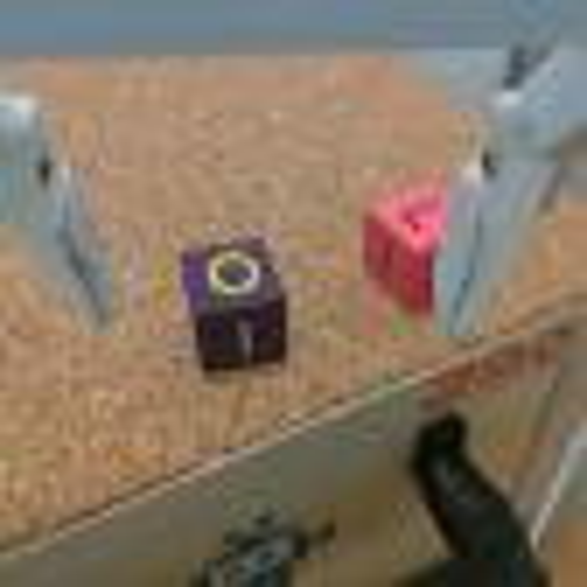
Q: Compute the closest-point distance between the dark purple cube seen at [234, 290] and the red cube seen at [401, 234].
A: 4.6 cm
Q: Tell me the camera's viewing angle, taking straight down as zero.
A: 45 degrees
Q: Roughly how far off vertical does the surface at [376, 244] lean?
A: 2 degrees
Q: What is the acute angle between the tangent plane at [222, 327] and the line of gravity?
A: 2 degrees
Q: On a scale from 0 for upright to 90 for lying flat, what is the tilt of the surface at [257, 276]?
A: 88 degrees
